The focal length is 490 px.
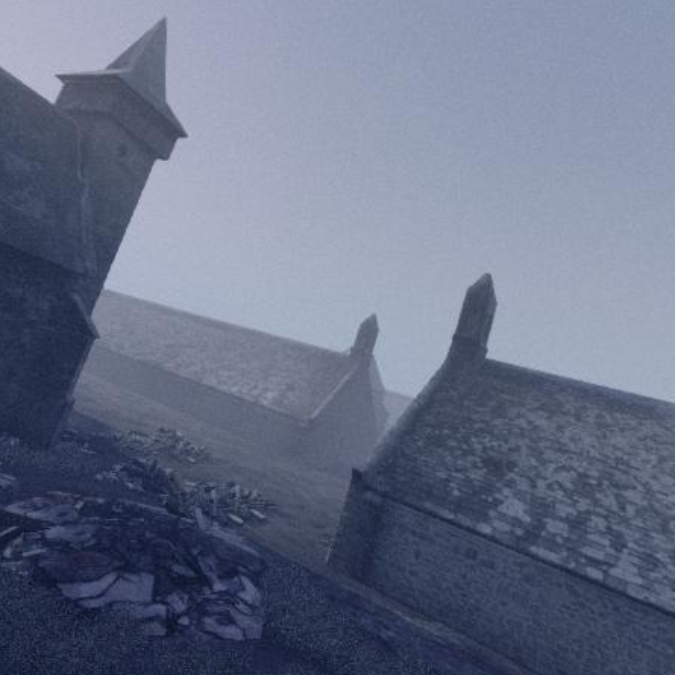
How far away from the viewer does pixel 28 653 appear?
787cm

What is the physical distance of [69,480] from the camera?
55.3ft

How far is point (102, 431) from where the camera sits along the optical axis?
2562 centimetres

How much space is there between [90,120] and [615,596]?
2583cm

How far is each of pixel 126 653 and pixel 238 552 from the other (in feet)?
19.8

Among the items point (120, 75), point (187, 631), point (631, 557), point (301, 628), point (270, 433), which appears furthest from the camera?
point (270, 433)

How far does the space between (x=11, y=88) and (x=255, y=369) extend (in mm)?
28315

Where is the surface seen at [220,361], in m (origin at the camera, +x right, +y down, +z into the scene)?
(-10.68, 2.14, 44.60)

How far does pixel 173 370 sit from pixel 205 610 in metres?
34.9

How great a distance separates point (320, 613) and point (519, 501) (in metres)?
7.55

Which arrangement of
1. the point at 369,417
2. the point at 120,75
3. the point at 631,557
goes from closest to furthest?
the point at 631,557
the point at 120,75
the point at 369,417

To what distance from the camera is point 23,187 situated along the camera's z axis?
17.5m

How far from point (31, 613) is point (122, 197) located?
17994 mm

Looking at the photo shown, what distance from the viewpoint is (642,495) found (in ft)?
51.8

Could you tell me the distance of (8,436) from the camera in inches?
705

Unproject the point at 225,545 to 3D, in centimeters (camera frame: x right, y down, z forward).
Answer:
(-327, 602, 1452)

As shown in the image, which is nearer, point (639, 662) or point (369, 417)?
point (639, 662)

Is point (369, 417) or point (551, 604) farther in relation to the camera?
point (369, 417)

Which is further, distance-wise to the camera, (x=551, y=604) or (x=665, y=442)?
(x=665, y=442)

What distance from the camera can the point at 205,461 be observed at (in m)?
26.4

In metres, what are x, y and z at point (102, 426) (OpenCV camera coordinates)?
(-12.76, 4.80, 26.70)

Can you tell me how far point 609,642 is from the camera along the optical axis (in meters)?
13.3

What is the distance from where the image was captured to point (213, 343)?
156ft
